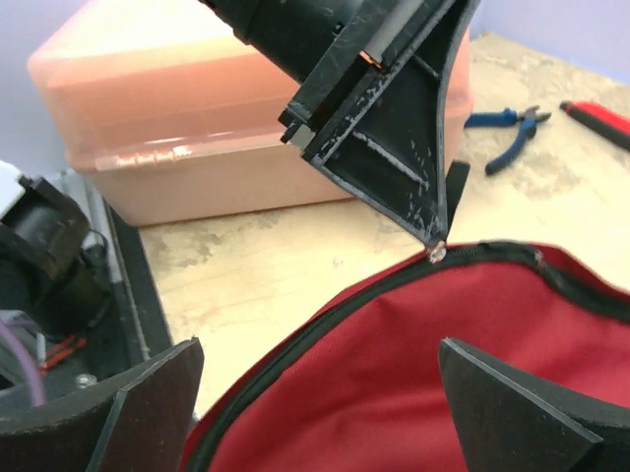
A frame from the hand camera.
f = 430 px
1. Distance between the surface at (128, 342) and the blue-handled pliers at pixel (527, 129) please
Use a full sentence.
The distance from the surface at (128, 342) to the blue-handled pliers at pixel (527, 129) is 522 mm.
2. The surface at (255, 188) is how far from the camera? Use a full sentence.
The camera is separated from the surface at (255, 188) by 482 mm.
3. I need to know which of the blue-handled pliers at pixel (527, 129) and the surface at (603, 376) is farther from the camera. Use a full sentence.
When the blue-handled pliers at pixel (527, 129) and the surface at (603, 376) are compared by camera distance, the farther is the blue-handled pliers at pixel (527, 129).
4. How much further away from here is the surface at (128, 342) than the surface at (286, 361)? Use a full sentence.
How much farther the surface at (128, 342) is than the surface at (286, 361) from the camera: 181 mm.
